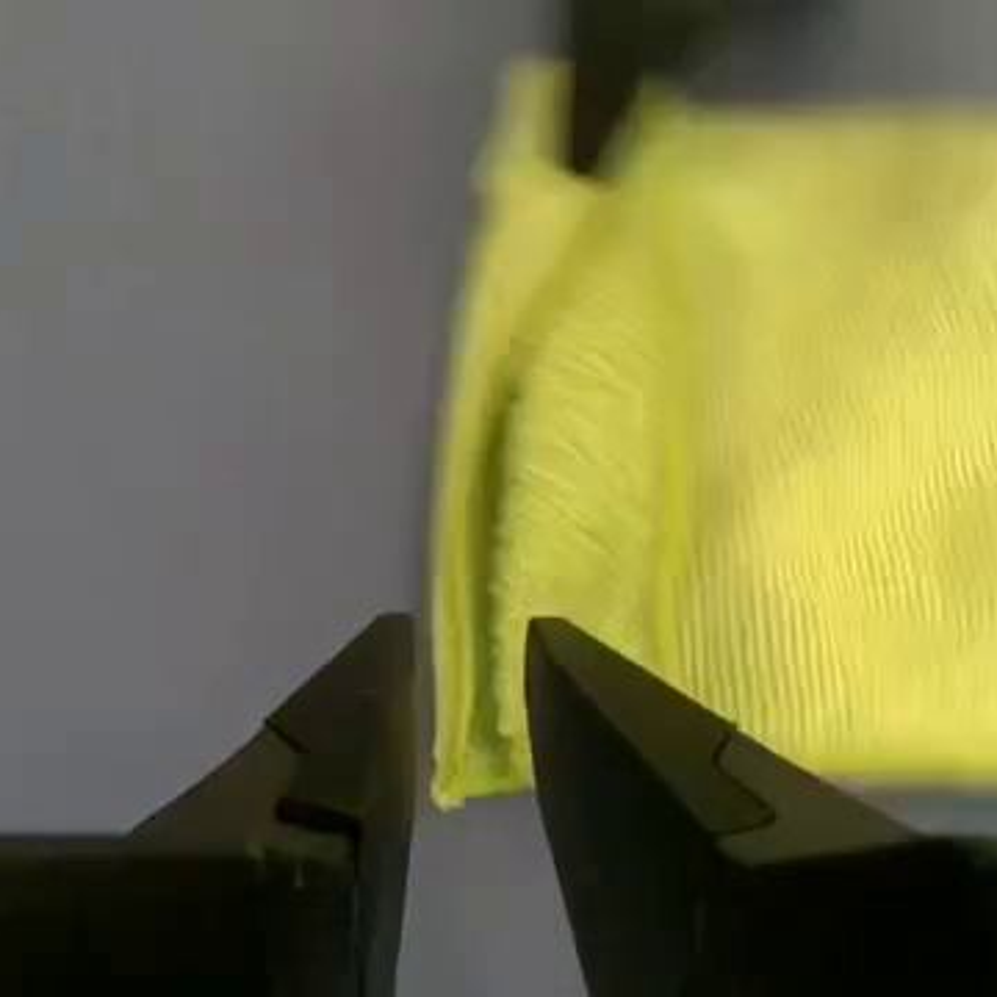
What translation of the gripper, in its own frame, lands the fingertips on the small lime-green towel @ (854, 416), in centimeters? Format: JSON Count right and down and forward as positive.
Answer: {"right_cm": 9, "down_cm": -1, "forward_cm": 8}
